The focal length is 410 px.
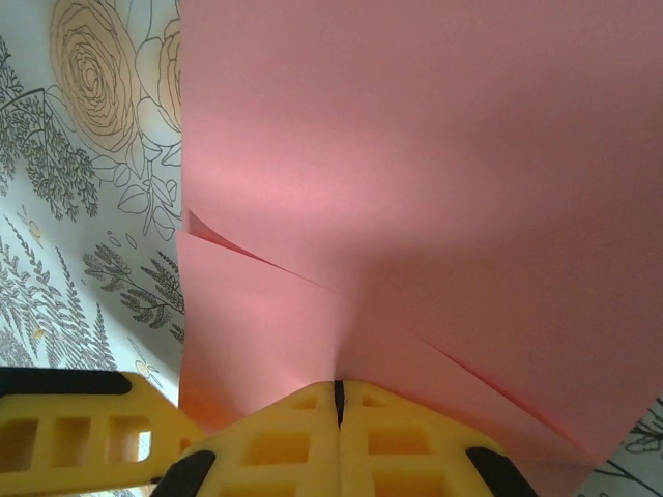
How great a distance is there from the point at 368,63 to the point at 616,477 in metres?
0.078

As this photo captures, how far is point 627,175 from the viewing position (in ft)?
0.166

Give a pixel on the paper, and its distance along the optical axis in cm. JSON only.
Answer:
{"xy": [414, 155], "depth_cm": 6.6}

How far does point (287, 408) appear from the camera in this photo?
7.7cm

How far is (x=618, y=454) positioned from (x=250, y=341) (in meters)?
0.080

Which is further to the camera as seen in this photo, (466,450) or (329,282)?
(329,282)

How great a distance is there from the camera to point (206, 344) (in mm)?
119

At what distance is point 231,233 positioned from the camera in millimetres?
96

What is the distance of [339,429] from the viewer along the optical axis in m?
0.069

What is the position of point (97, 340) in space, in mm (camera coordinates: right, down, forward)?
(-99, 39, 168)

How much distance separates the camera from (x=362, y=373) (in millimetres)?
88

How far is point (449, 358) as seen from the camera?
2.94 inches

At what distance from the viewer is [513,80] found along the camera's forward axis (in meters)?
0.054

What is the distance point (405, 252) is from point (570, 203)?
0.089ft

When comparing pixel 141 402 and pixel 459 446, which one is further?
pixel 141 402

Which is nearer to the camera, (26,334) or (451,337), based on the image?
(451,337)

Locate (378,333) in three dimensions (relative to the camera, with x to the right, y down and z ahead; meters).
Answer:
(0.009, 0.017, 0.082)
